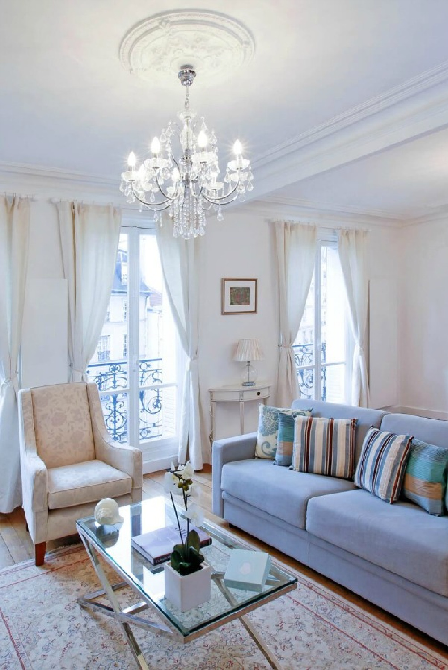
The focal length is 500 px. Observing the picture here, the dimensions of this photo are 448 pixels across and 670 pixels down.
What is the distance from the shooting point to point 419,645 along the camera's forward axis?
7.52 feet

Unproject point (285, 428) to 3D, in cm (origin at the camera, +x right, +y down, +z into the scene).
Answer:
(43, 66, 354)

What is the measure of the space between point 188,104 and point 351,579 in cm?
261

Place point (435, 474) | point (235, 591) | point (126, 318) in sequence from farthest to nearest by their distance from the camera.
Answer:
point (126, 318)
point (435, 474)
point (235, 591)

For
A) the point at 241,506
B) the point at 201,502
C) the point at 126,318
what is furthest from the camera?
the point at 126,318

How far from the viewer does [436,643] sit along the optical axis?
230 centimetres

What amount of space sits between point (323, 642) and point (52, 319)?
3040 millimetres

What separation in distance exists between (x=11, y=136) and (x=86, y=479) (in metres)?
2.30

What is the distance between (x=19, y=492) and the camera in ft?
13.0

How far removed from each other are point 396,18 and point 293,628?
277cm

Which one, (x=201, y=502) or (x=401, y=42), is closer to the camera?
(x=401, y=42)

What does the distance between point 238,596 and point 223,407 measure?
3.18 metres

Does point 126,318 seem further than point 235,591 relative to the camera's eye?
Yes

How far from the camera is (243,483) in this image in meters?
3.32

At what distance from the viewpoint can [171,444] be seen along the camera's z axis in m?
5.05

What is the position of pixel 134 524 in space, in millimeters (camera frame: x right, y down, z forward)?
(-471, 1001, 2643)

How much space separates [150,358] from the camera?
4.92 m

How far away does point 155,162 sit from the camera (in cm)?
245

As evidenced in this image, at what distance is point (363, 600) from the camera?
266 cm

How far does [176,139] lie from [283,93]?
3.19 ft

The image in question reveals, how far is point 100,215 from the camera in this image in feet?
14.3

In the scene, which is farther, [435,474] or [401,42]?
[435,474]

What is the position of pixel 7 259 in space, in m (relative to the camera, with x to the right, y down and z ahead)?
(-1.71, -0.60, 3.96)
